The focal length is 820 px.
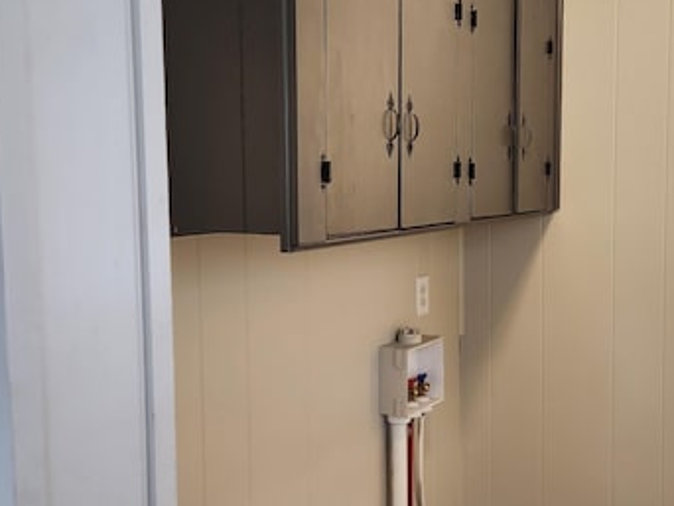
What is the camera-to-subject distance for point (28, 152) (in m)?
0.51

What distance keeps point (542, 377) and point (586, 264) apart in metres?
0.41

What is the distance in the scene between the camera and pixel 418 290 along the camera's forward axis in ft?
8.42

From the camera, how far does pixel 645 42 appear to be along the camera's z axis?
2.45 metres

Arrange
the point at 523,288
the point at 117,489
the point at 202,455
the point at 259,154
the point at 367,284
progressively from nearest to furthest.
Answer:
the point at 117,489 → the point at 259,154 → the point at 202,455 → the point at 367,284 → the point at 523,288

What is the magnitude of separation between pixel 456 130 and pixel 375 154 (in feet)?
1.32

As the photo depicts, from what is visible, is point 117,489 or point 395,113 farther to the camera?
point 395,113

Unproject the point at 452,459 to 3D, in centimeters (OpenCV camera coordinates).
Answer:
(40, 71, 281)

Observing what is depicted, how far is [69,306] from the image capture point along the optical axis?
54 cm

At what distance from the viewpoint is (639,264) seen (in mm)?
2512

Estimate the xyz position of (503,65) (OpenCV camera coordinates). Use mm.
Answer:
(457, -513, 2214)

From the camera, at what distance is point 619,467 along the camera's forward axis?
8.50 ft

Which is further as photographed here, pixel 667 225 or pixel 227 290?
pixel 667 225

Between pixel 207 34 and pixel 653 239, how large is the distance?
1601 millimetres

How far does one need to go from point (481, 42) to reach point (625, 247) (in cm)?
87

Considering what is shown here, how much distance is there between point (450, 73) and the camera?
1935 mm

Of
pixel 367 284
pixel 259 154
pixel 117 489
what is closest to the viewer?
pixel 117 489

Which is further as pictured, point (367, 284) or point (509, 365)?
point (509, 365)

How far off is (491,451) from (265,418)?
118 cm

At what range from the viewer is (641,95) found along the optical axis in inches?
97.1

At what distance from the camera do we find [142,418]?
600mm

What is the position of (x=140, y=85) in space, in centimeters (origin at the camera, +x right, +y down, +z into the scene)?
(-14, -12, 59)

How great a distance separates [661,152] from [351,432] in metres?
1.26
